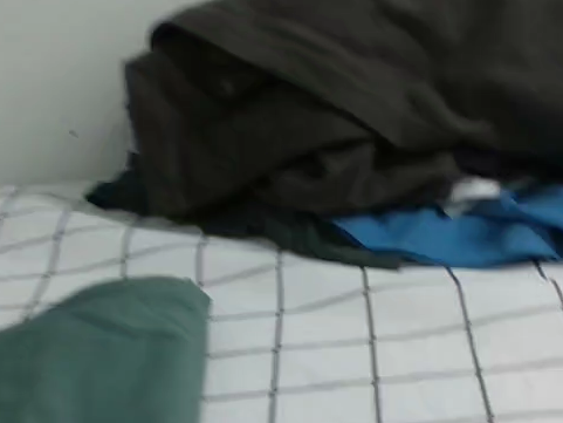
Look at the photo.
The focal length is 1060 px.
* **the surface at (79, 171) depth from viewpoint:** 813 mm
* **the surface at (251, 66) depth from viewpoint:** 657 mm
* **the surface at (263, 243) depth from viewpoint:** 649 mm
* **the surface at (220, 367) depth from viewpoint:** 521 mm
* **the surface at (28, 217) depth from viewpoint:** 744 mm
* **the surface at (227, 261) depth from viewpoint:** 632 mm
